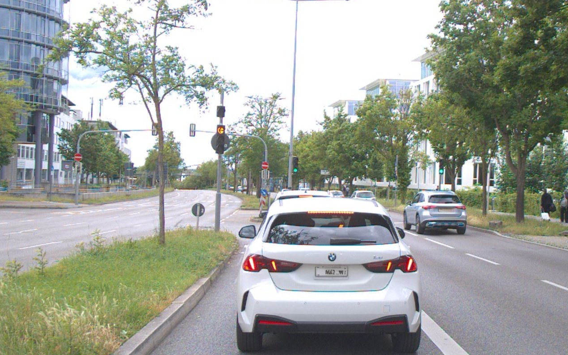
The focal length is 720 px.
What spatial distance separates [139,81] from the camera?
613 inches

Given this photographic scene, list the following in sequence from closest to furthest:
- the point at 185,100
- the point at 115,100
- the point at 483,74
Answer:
the point at 185,100 → the point at 115,100 → the point at 483,74

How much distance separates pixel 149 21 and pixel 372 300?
1101cm

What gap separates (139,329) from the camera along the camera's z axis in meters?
7.55

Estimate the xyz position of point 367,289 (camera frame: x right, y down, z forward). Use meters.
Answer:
(0.75, 0.96, 6.44)

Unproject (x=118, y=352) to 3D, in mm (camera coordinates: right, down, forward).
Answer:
(-1432, 1446, 6321)

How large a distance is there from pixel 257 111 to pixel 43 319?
2908 inches

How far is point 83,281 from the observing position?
9902mm

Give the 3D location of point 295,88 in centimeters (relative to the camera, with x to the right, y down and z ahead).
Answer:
(62, -456, 3900)

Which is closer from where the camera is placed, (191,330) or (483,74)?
(191,330)

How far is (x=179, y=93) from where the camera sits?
1559 centimetres

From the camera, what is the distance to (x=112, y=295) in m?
9.08

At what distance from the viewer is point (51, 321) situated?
6306 mm

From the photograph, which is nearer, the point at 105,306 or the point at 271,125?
the point at 105,306

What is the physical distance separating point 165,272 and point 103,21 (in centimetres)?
651

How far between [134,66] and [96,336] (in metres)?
9.97

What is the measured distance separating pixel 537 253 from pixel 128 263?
1115 cm

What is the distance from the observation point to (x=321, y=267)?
653 cm

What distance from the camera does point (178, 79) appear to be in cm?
1598

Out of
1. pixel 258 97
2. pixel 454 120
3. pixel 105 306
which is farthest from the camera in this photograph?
pixel 258 97

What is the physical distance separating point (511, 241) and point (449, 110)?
54.6 feet

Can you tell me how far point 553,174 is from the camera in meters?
59.3

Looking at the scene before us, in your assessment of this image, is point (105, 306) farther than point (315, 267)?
Yes
